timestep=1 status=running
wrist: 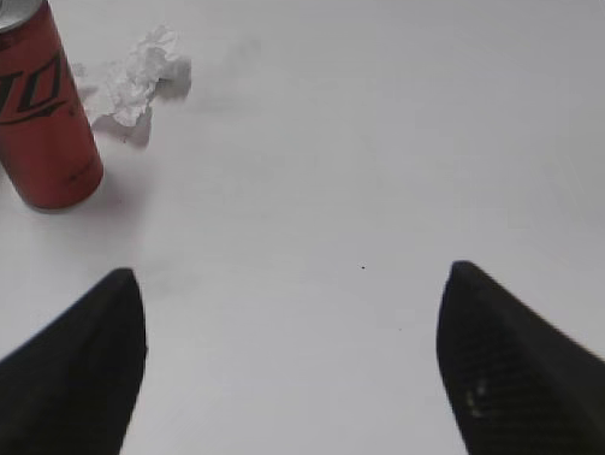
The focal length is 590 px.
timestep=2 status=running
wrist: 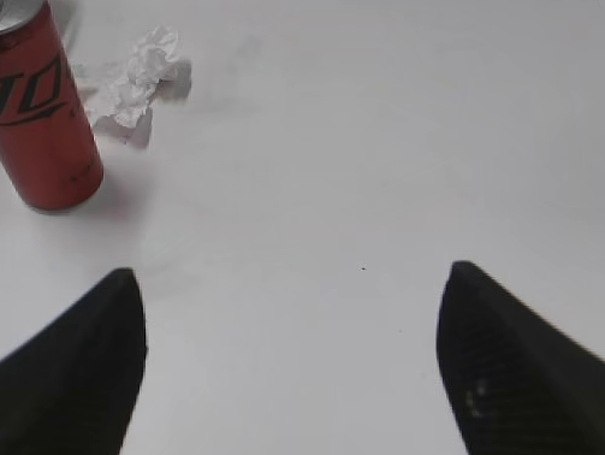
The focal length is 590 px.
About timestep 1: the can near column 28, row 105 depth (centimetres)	31.0
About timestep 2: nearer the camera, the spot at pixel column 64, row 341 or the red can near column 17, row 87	spot at pixel column 64, row 341
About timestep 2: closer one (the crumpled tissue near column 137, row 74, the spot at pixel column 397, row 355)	spot at pixel column 397, row 355
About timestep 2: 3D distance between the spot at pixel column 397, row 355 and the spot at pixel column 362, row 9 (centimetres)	33.5
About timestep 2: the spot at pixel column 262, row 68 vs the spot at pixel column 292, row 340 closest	spot at pixel column 292, row 340
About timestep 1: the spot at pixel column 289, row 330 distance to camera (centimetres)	34.6
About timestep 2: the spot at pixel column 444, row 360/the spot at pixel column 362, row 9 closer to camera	spot at pixel column 444, row 360
